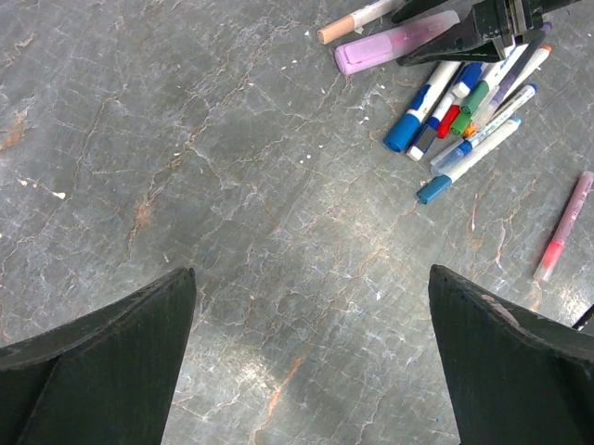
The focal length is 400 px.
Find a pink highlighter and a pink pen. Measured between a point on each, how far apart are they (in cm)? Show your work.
Pink highlighter: at (379, 48), depth ≈ 32.8 cm
Pink pen: at (556, 246), depth ≈ 37.8 cm
Offset across the image ≈ 24.1 cm
Depth offset = 37.8 - 32.8 = 5.0 cm
Distance = √(offset across the image² + depth offset²) = √(24.1² + 5.0²) = 24.6 cm
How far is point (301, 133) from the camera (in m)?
0.325
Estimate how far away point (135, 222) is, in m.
0.295
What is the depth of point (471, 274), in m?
0.365
